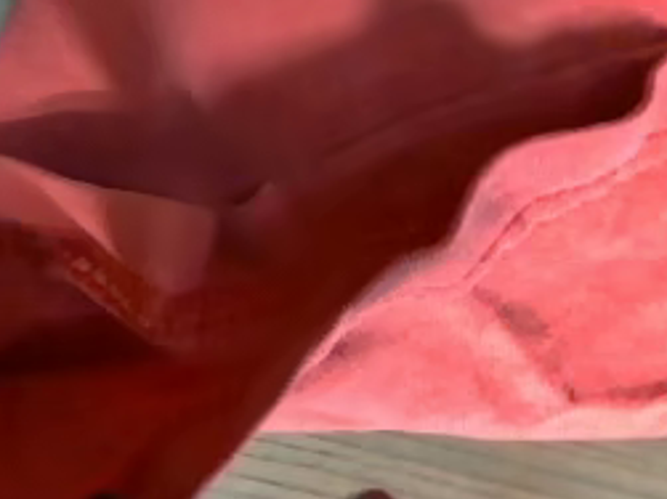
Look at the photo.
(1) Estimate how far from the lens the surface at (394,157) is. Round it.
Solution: 11cm
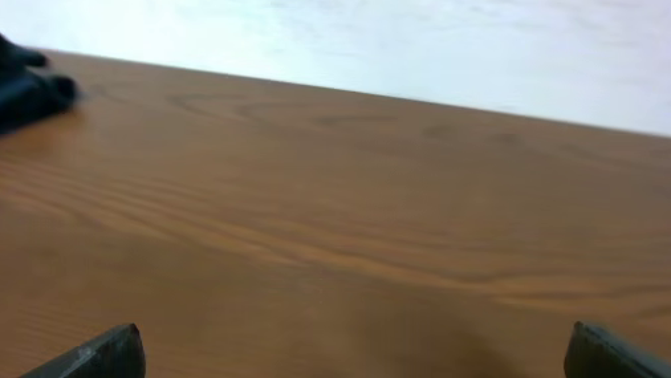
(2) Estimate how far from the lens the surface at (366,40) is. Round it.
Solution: 57cm
